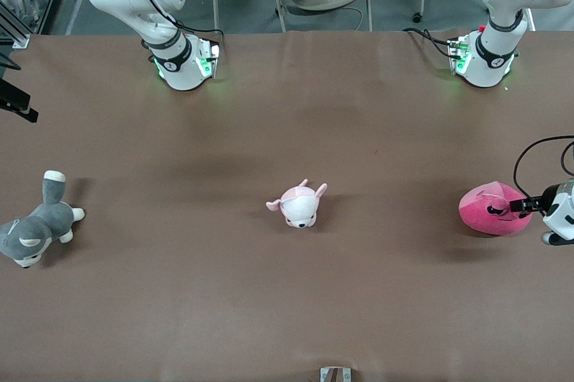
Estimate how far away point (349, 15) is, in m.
2.47
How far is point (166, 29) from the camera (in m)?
1.07
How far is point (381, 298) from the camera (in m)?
1.03
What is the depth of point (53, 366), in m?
0.98
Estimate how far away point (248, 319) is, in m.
1.02
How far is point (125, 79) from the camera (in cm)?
131.7
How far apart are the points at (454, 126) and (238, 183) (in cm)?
73.5
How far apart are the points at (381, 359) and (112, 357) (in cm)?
72.4
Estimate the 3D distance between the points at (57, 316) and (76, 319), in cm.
5.4
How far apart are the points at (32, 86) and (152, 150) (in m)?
0.55
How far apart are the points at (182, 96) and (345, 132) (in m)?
0.59
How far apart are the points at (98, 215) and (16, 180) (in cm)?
31.5
